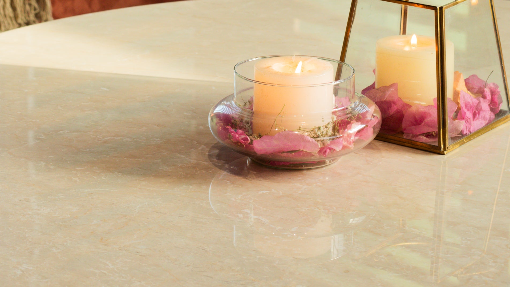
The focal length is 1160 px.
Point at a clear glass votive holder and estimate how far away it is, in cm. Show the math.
Pixel: (294, 113)
Endpoints: (211, 111), (380, 114)
Apparent span = √((380 − 211)² + (114 − 111)²) = 169 px
Physical span ≈ 15.9 cm
Distance from the camera = focal length × physical span ÷ apparent span = 1160 × 15.9 ÷ 169 = 109.1 cm
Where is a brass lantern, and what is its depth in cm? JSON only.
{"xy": [428, 56], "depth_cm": 115.4}
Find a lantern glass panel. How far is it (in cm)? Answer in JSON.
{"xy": [396, 66], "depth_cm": 116.8}
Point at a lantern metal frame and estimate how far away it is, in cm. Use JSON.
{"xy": [438, 38], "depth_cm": 113.5}
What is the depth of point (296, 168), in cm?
110.1
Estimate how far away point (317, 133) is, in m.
1.079
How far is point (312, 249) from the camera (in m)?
0.964
